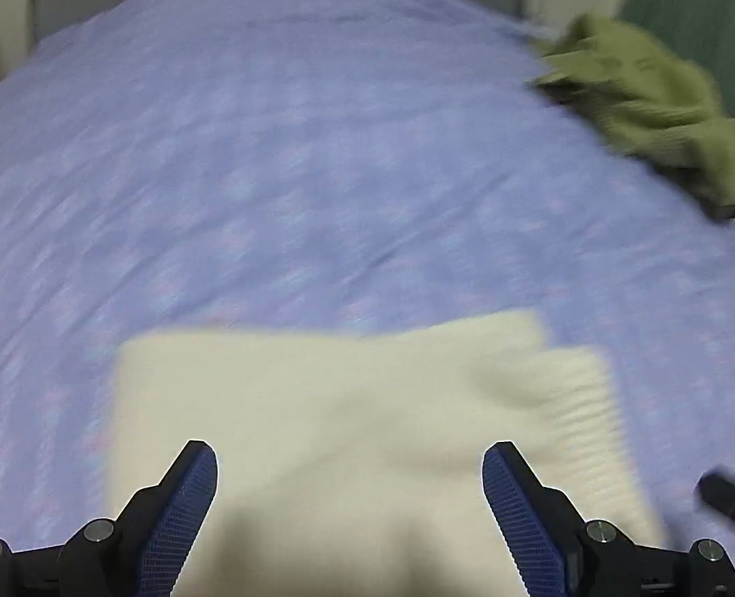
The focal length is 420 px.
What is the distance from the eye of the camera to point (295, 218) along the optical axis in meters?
0.38

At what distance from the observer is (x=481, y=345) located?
0.26 m

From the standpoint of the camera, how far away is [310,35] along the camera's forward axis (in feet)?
2.49

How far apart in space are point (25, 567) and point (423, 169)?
464 millimetres

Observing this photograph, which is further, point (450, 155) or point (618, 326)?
point (450, 155)

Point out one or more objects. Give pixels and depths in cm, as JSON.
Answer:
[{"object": "cream pants", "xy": [354, 475], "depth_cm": 20.6}, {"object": "lavender bed", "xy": [253, 145], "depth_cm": 44.4}]

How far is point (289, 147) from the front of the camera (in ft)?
1.47

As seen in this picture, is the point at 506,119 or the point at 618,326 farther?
the point at 506,119

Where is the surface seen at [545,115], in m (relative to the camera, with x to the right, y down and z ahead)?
(0.301, -0.315, 0.619)

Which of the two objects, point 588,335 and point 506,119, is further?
point 506,119

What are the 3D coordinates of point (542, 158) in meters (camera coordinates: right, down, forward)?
(0.236, -0.193, 0.512)

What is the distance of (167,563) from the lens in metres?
0.07

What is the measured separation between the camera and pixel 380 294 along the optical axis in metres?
0.33

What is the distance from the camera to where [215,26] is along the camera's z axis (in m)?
0.79

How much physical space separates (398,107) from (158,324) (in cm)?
42.3

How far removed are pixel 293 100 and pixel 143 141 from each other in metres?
0.21

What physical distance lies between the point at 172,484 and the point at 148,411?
0.15 meters

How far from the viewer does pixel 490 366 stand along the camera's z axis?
245 millimetres
